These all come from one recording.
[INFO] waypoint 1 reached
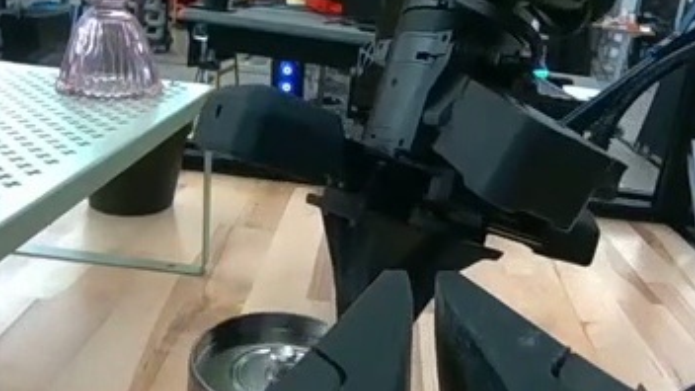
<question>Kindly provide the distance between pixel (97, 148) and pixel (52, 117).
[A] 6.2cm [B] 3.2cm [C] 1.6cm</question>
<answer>A</answer>
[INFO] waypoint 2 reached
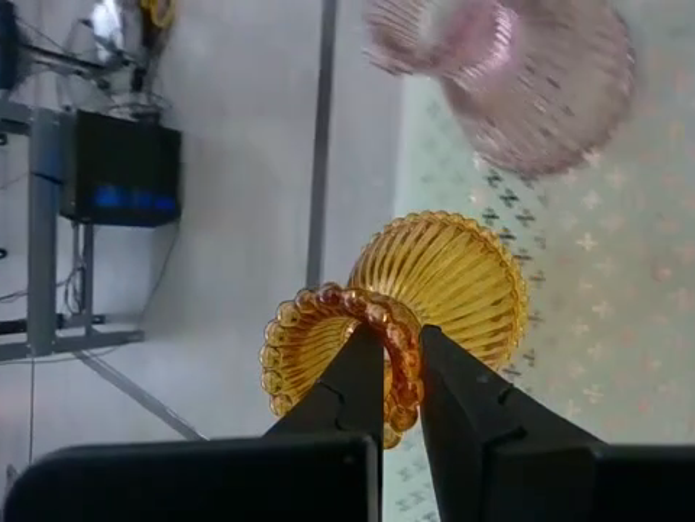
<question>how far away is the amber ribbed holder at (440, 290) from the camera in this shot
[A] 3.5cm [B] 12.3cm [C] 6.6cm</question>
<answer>B</answer>
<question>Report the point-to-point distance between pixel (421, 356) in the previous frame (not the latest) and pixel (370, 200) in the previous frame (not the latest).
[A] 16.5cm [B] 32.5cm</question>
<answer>A</answer>
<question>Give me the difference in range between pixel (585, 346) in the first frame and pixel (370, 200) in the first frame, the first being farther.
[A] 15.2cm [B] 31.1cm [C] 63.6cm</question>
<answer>A</answer>
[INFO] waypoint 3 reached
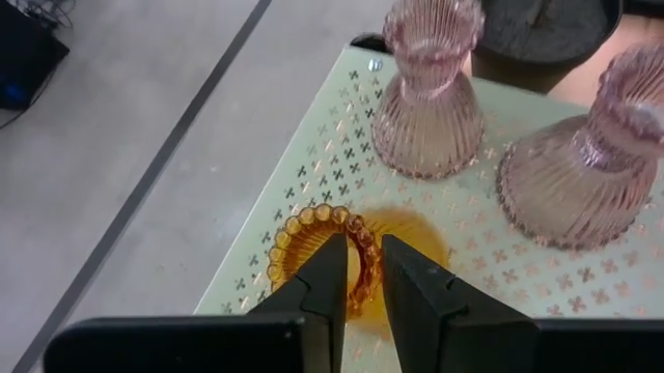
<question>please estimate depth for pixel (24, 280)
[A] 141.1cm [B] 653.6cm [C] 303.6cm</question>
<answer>A</answer>
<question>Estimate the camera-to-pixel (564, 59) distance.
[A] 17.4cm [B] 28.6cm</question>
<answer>B</answer>
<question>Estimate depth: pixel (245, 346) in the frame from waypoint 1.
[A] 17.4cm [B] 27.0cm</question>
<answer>B</answer>
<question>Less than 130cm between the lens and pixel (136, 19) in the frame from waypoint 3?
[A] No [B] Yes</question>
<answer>A</answer>
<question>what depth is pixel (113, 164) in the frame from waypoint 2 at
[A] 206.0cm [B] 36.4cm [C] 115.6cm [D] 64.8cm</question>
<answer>A</answer>
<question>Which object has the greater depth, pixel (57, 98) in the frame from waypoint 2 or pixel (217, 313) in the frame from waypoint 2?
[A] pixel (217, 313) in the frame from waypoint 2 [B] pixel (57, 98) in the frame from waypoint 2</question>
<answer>B</answer>
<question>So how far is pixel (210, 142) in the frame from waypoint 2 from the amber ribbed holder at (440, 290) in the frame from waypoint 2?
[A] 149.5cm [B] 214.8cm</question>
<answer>B</answer>
